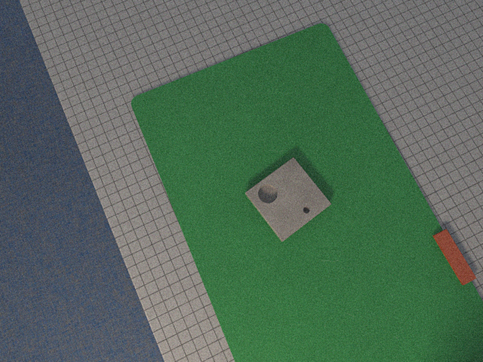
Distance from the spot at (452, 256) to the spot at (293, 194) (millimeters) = 237
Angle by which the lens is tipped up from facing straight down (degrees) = 13
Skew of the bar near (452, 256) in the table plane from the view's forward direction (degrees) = 26
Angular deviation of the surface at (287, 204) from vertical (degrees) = 90
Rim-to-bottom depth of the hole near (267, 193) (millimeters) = 8
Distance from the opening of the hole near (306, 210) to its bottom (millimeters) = 7
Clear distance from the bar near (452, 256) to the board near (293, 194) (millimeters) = 151
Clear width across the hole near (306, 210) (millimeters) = 10
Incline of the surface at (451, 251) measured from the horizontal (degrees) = 0
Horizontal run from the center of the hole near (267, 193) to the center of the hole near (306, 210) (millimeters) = 59
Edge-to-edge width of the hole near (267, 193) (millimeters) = 28
